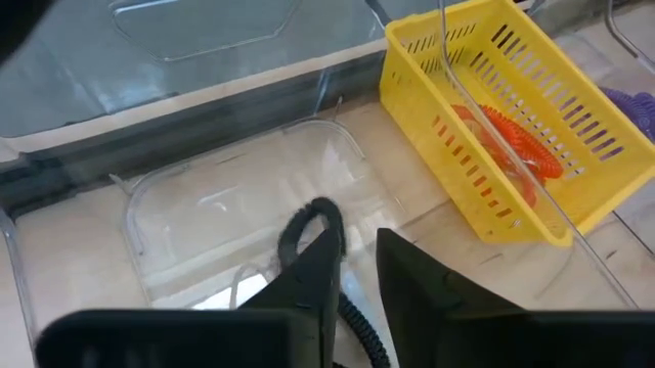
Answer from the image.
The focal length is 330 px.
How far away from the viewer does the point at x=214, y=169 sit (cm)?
About 19.7 cm

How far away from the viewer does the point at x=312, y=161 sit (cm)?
About 21.2 cm

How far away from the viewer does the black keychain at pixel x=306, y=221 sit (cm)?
About 18.8 cm

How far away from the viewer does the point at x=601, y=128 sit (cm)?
About 21.6 cm

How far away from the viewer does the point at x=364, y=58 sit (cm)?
About 22.4 cm

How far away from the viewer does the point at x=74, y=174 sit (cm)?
About 17.3 cm

